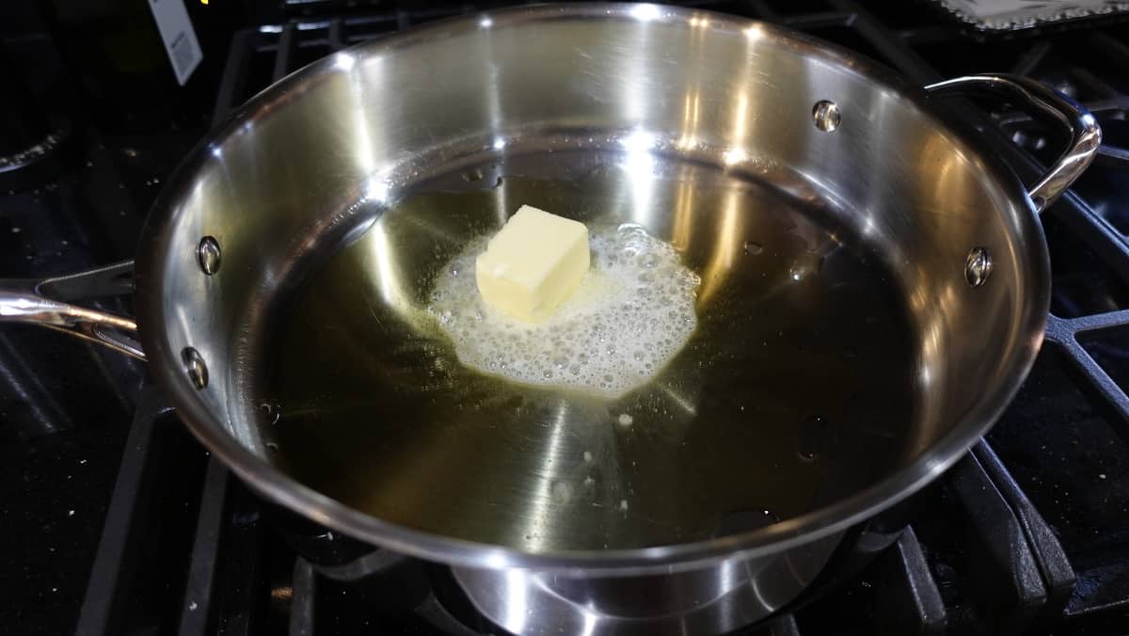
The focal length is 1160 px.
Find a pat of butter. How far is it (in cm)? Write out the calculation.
Location: (532, 264)
Edge pixels: (487, 304), (580, 221)
Apparent span = sqrt((580 - 487)^2 + (304 - 221)^2) = 125 px
Actual span ≈ 4.6 cm
Distance = focal length * actual span / apparent span = 1160 * 4.6 / 125 = 42.7 cm
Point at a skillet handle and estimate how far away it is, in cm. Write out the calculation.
Location: (1044, 111)
Edge pixels: (970, 74), (1088, 165)
Apparent span = sqrt((1088 - 970)^2 + (165 - 74)^2) = 149 px
Actual span ≈ 5.1 cm
Distance = focal length * actual span / apparent span = 1160 * 5.1 / 149 = 39.7 cm
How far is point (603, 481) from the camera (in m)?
0.381
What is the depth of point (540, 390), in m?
0.410
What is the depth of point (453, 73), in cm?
49.1
